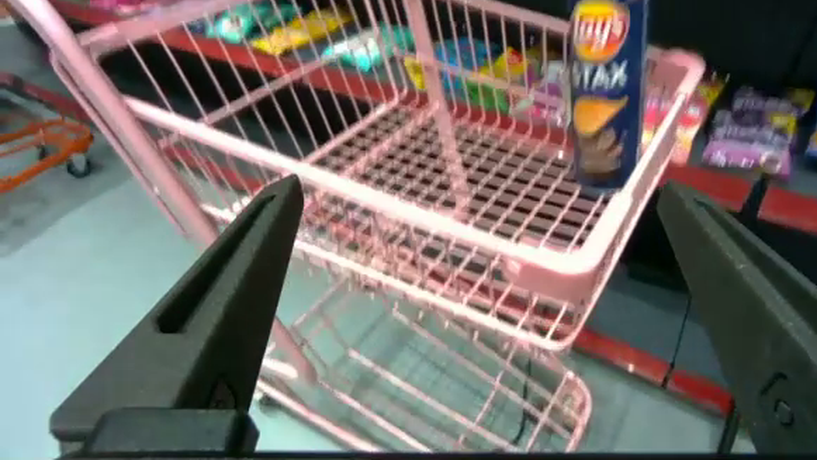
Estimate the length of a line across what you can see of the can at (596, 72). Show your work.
Real span ~ 6.0 cm
Edge pixels: (570, 72), (643, 72)
Apparent span = 643 - 570 = 73 px
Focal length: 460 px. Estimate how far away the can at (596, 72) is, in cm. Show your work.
Distance = focal length * real span / apparent span = 460 * 6.0 / 73 = 37.8 cm
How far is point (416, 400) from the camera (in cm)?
93.0
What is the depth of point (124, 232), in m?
1.377
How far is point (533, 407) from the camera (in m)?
0.892
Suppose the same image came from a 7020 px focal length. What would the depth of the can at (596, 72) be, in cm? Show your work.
Distance = focal length * real span / apparent span = 7020 * 6.0 / 73 = 577.0 cm
